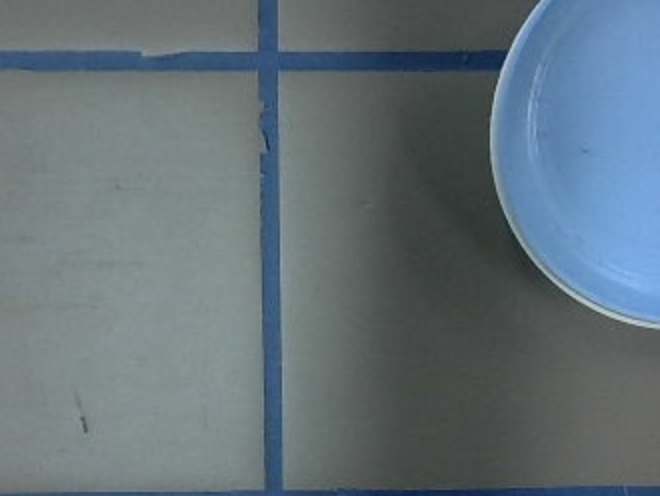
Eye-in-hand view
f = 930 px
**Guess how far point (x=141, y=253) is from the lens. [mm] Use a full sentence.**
Measured from the camera, point (x=141, y=253) is 493mm away.

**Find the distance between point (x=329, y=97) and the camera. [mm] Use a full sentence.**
In camera coordinates, point (x=329, y=97) has a depth of 476mm.

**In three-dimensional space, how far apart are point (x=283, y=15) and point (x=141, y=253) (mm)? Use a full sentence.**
The actual distance between point (x=283, y=15) and point (x=141, y=253) is close to 144mm.

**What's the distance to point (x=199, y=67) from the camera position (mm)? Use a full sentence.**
Seen from the camera, point (x=199, y=67) lies at a depth of 475mm.

